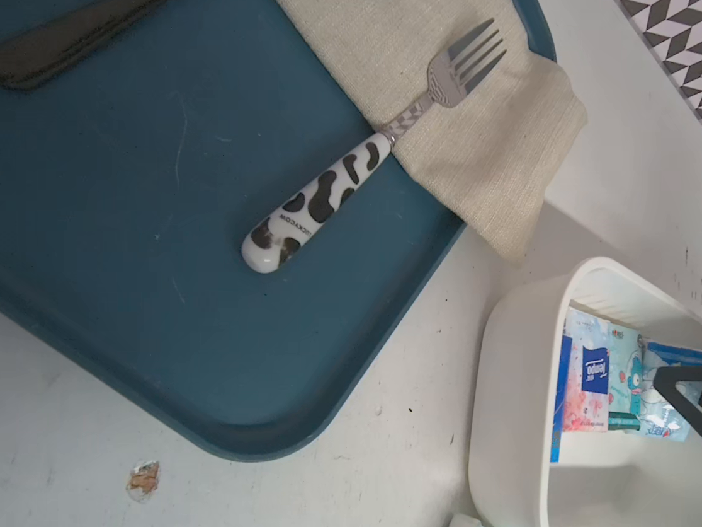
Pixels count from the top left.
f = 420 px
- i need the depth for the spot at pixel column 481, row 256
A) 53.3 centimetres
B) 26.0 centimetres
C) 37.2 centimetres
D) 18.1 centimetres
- B
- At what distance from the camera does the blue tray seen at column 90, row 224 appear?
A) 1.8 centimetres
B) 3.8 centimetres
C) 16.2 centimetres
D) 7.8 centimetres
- C
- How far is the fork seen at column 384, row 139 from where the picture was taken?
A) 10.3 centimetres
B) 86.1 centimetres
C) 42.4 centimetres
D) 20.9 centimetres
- D
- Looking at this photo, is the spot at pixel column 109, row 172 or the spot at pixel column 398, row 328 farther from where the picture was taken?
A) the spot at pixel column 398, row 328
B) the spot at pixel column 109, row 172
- A
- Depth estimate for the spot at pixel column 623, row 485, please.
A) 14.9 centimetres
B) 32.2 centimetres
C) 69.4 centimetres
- B
